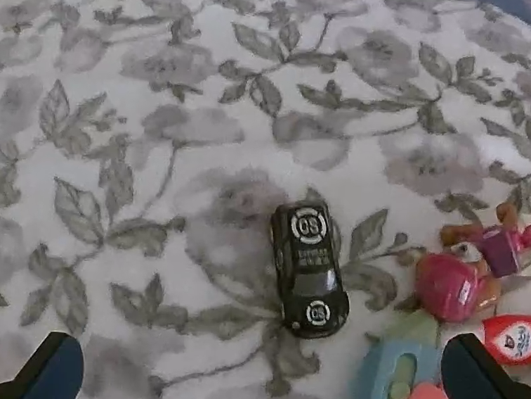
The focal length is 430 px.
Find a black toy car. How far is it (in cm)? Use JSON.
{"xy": [310, 288], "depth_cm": 20.8}
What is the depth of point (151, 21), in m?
0.34
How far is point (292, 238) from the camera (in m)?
0.21
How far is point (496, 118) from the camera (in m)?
0.29
